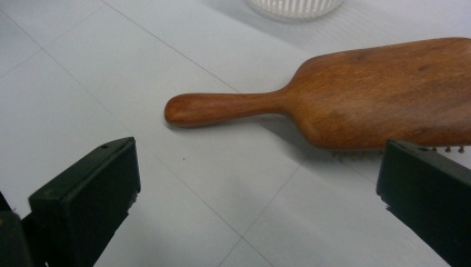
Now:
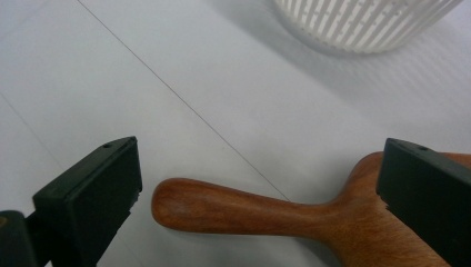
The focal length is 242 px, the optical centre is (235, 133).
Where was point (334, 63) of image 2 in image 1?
[288, 27]
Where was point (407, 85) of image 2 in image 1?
[338, 35]
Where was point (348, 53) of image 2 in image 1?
[297, 21]
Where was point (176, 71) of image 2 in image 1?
[180, 40]
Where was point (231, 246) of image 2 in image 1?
[221, 138]
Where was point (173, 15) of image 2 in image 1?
[179, 10]
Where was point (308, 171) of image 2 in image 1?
[274, 89]
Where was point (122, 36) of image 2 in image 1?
[144, 24]
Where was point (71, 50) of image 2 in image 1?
[109, 35]
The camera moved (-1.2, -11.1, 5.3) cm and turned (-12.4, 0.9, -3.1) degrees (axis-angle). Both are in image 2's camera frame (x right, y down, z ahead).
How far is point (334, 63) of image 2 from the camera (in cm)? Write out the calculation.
Match in image 1: (288, 27)
Lens distortion: small
Corrected for the turn = (288, 27) rotated by (12.4, -0.9, 3.1) degrees = (299, -39)
Shift in y = -39 − 63 = -102 px
Pixels from centre = -39 − 133 = -172 px
Depth = (focal length × move down − pixels from centre × move ahead) ÷ shift = (242 × (-11.1) − (-172) × 5.3) ÷ (-102) = (-2686.2 − (-911.6)) ÷ (-102) = -1774.6 ÷ (-102) = 17.4 cm
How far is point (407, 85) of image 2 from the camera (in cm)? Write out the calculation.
Match in image 1: (338, 35)
Lens distortion: small
Corrected for the turn = (338, 35) rotated by (12.4, -0.9, 3.1) degrees = (353, -25)
Shift in y = -25 − 85 = -110 px
Pixels from centre = -25 − 133 = -158 px
Depth = (focal length × move down − pixels from centre × move ahead) ÷ shift = (242 × (-11.1) − (-158) × 5.3) ÷ (-110) = (-2686.2 − (-837.4)) ÷ (-110) = -1848.8 ÷ (-110) = 16.8 cm
